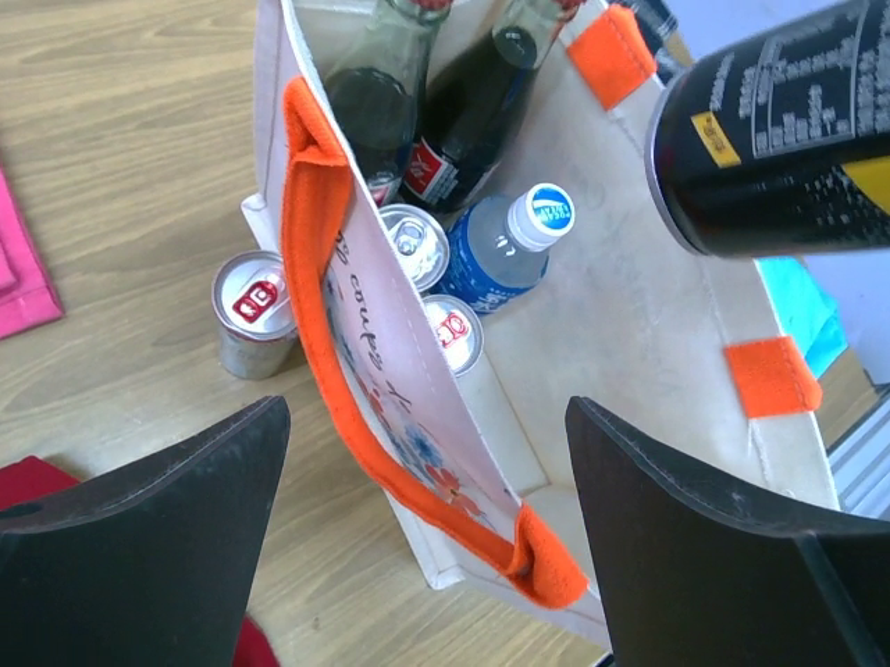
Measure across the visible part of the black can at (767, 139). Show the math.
Actual size ≈ 5.0 cm
Endpoints: (767, 31), (767, 256)
Size in the image = 256 - 31 = 225 px
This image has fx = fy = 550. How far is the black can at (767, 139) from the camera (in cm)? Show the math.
Distance from the camera = focal length * actual size / size in the image = 550 * 5.0 / 225 = 12.2 cm
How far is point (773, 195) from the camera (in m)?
0.118
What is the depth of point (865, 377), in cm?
66.9
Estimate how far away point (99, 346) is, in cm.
37.9
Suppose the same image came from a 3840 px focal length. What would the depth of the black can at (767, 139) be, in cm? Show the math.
Distance from the camera = focal length * actual size / size in the image = 3840 * 5.0 / 225 = 85.3 cm
